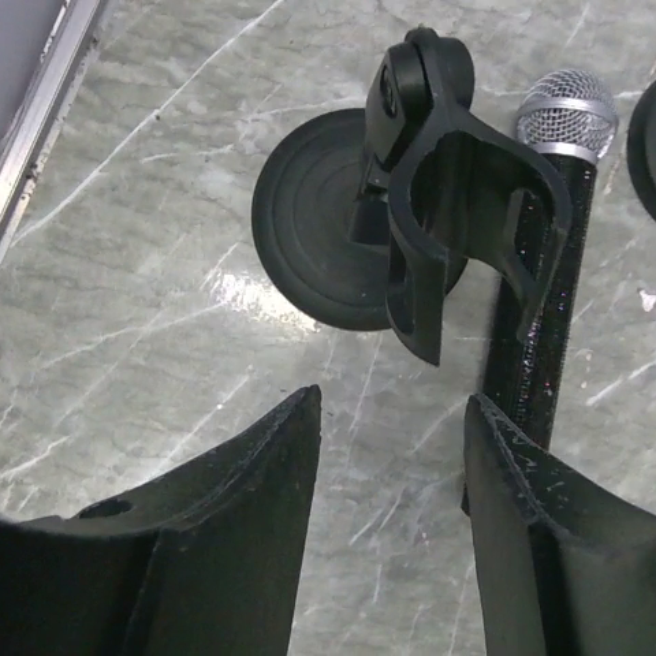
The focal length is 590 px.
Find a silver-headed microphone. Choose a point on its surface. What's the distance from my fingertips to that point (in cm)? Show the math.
Where the fingertips would meet: at (392, 401), depth ≈ 14.9 cm
Silver-headed microphone: at (567, 116), depth ≈ 28.3 cm
Ahead = object depth - fingertip depth = 28.3 - 14.9 = 13.4 cm
Right of the fingertips ≈ 7.9 cm
Down from the fingertips ≈ -12.1 cm
Distance = √(ahead² + right² + down²) = √(13.4² + 7.9² + (-12.1)²) = 19.7 cm
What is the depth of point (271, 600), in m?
0.093
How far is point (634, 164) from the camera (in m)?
0.333
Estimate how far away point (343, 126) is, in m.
0.296
